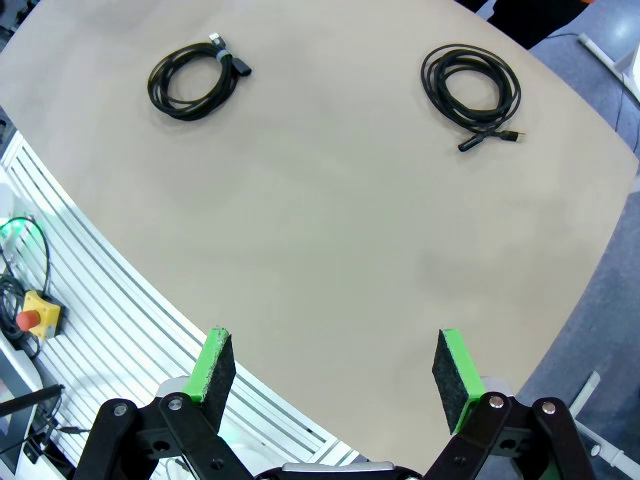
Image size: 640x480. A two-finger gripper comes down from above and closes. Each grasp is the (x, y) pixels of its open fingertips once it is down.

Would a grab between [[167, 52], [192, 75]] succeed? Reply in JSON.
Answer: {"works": true}

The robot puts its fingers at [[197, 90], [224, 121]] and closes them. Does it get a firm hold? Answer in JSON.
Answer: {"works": true}

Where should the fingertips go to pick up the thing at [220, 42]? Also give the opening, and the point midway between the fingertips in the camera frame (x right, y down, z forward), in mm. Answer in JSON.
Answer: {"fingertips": [[155, 115], [182, 92]], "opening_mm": 51, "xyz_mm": [-213, -200, 450]}

